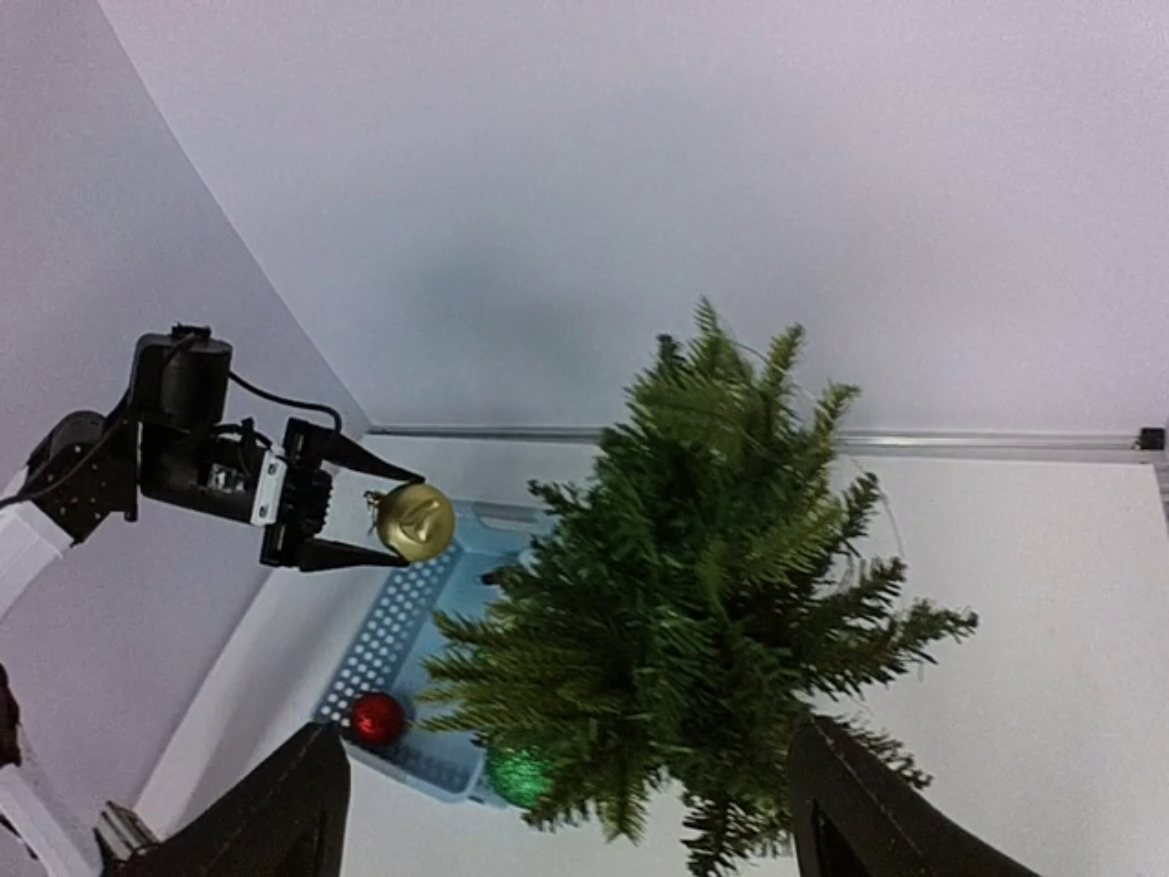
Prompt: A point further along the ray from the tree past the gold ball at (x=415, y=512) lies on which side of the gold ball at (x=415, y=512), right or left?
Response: left

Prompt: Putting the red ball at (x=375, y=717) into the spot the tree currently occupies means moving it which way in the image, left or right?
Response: right

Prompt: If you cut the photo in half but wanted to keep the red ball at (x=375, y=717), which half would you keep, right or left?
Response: left

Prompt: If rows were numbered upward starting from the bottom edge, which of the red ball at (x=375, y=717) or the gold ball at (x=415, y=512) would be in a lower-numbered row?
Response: the red ball

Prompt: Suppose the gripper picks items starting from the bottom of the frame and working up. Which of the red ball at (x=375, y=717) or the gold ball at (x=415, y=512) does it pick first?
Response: the red ball

